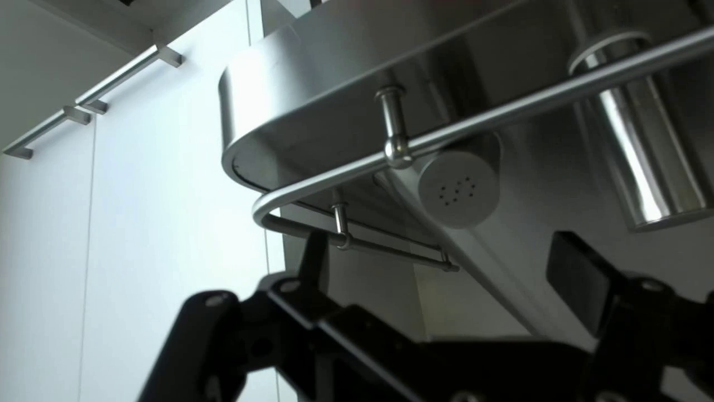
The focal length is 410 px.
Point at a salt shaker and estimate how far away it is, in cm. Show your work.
Location: (458, 192)
Endpoints: (422, 203), (498, 170)
Size in the image = √((498 - 422)² + (203 - 170)²) = 83 px
Real size ≈ 3.7 cm
Distance from the camera = focal length · real size / size in the image = 410 · 3.7 / 83 = 18.3 cm
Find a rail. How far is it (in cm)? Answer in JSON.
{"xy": [557, 94], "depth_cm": 15.3}
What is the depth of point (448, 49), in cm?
16.8
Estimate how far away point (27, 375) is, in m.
0.556
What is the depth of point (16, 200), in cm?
67.8
